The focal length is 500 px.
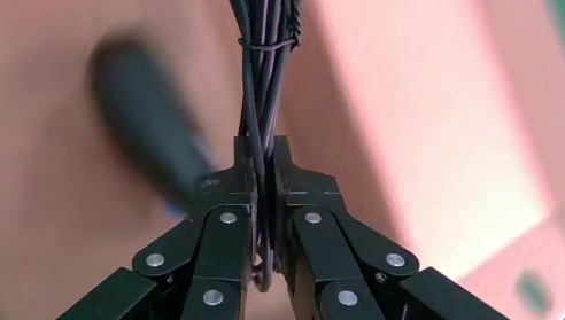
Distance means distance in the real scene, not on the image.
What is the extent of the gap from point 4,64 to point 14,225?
7.4 centimetres

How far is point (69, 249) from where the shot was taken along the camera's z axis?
219mm

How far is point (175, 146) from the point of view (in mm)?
229

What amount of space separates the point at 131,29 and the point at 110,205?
0.092m

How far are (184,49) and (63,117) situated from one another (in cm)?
7.3

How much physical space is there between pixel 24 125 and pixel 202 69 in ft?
0.311

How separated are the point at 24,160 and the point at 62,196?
2.4cm

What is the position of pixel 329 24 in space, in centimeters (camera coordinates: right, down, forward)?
(2.5, -7.4, 27.6)

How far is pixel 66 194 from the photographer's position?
8.76 inches

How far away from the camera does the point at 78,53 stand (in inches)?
9.32

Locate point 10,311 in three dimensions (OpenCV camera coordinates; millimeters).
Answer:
(-115, 65, 202)

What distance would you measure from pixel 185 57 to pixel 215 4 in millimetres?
39

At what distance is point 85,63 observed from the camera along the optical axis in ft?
0.778

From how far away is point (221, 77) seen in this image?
0.886 ft

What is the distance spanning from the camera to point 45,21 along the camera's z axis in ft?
0.759

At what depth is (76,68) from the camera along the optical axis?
235mm

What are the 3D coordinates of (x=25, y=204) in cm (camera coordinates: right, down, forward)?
(-11.5, 2.0, 21.3)

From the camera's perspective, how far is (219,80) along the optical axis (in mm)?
269
